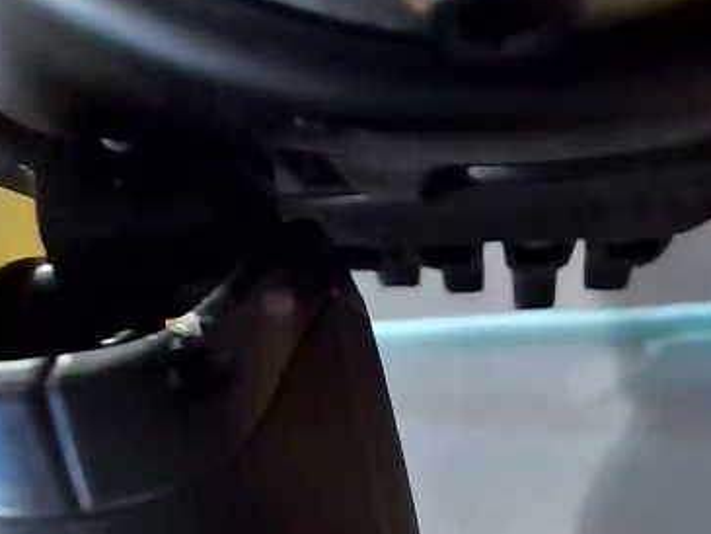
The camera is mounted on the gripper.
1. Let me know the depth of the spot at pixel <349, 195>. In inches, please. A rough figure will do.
3 inches
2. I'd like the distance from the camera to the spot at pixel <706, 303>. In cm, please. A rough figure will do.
12 centimetres
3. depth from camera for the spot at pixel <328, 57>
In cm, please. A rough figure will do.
7 centimetres
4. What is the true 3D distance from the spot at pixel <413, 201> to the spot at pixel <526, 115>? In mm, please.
18 millimetres
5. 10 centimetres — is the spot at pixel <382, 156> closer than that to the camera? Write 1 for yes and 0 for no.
1
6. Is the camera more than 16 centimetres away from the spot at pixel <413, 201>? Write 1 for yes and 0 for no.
0
